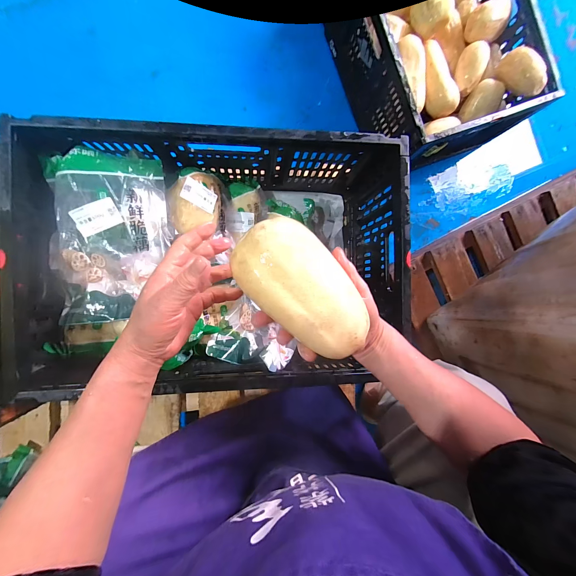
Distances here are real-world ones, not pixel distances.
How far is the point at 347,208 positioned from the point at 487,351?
43.8 centimetres

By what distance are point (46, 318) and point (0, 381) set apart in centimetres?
10.2

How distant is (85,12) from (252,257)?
1.002m

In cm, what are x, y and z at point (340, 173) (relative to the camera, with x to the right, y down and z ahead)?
(11.0, -23.8, 53.7)

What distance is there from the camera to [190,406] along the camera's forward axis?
621 millimetres

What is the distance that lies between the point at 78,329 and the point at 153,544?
32.2 cm

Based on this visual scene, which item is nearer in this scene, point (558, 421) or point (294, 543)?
point (294, 543)

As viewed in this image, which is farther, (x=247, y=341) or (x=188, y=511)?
(x=247, y=341)

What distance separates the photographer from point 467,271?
723 millimetres

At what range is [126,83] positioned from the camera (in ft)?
2.398

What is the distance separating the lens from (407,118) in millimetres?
624

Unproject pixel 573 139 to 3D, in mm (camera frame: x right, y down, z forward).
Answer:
(1076, -560, 969)

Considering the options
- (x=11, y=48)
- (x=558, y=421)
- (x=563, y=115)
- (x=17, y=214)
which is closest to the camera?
(x=17, y=214)

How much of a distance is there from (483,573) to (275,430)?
1.239ft

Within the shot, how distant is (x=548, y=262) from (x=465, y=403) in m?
0.381

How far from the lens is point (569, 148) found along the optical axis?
96.7 cm

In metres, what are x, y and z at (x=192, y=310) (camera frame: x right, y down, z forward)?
(-0.114, 0.028, 0.309)

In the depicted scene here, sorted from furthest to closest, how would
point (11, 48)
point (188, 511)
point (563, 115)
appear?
point (563, 115) > point (11, 48) > point (188, 511)

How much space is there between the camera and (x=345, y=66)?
2.491ft

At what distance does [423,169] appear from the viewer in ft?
2.619

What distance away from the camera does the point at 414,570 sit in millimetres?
149

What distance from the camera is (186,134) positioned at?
383 millimetres

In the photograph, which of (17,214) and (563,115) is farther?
(563,115)
